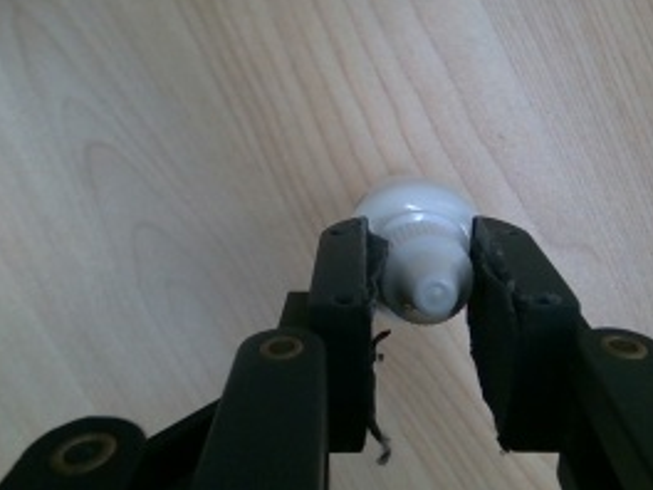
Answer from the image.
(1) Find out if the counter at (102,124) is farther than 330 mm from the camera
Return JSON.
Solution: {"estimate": false}
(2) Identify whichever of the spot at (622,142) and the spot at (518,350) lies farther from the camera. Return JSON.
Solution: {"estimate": "spot at (622,142)"}
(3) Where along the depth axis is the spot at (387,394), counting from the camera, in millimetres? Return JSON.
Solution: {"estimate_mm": 183}
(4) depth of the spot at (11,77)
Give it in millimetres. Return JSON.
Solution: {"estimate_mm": 178}
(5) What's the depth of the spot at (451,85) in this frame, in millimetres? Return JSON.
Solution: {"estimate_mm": 165}
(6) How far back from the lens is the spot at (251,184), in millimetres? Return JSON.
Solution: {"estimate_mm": 176}
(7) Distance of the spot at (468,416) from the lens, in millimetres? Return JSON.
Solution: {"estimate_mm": 182}
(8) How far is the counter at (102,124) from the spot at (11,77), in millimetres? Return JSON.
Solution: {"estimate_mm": 32}
